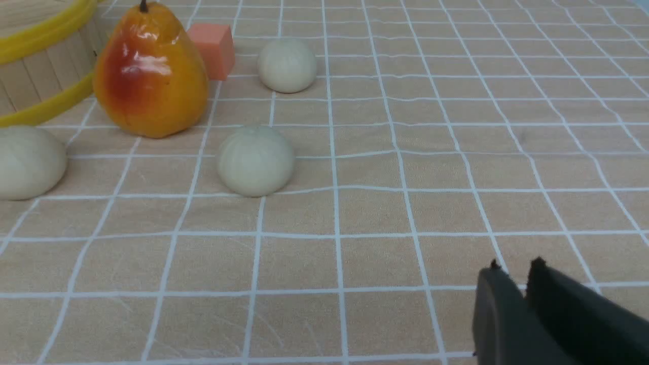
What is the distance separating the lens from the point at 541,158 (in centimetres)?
34.7

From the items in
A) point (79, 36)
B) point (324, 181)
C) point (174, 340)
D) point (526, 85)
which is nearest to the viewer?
point (174, 340)

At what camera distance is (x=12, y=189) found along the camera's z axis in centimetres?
28.8

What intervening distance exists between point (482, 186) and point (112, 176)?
256 mm

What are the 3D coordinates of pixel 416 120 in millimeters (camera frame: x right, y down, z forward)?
(76, -55, 380)

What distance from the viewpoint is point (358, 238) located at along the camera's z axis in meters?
0.282

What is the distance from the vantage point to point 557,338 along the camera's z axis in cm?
10.3

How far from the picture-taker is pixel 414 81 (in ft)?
1.399

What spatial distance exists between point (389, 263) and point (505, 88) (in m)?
0.240

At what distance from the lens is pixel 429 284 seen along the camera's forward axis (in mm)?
259

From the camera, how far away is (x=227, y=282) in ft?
0.838

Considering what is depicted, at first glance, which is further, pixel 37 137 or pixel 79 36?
pixel 79 36

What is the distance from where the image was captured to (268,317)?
24.1 centimetres

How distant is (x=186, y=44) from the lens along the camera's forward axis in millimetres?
326

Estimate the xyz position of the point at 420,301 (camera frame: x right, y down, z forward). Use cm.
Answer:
(5.2, 6.3, 25.1)

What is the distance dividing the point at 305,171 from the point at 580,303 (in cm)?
24.2

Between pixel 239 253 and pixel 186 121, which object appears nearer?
pixel 239 253

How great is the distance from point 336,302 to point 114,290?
121 millimetres

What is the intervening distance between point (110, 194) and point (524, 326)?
28.1 cm

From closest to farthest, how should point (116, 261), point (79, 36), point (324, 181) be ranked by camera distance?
point (116, 261) < point (324, 181) < point (79, 36)

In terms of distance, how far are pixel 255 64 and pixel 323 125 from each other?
0.119 metres

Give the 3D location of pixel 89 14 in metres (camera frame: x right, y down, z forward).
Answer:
(-0.195, -0.143, 0.382)
